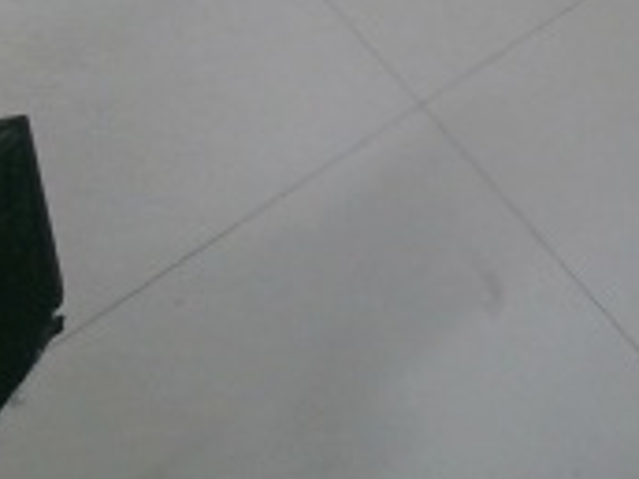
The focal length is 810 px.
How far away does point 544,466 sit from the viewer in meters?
0.172

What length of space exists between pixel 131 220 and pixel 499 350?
0.087 m

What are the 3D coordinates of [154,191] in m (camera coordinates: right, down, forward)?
(-0.037, -0.011, 0.185)

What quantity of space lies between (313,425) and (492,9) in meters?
0.124

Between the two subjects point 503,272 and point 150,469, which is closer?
point 150,469

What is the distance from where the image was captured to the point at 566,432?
6.91 inches

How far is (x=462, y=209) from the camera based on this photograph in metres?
0.193

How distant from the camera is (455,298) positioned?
0.605ft

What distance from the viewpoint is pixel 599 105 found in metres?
0.211

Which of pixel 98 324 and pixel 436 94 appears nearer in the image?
pixel 98 324

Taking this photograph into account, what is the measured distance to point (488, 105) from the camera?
0.677 feet

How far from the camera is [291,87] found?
0.201m

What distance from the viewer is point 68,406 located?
0.165 m

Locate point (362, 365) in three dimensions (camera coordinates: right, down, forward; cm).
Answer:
(1.0, 2.7, 17.5)

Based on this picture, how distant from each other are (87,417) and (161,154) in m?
0.061

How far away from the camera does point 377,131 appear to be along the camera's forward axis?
0.199m

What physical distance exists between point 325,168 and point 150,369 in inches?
2.40

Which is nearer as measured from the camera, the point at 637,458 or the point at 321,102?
the point at 637,458

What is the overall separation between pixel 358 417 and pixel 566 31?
0.123m

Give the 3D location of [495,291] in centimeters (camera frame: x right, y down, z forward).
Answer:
(4.2, 1.2, 18.6)
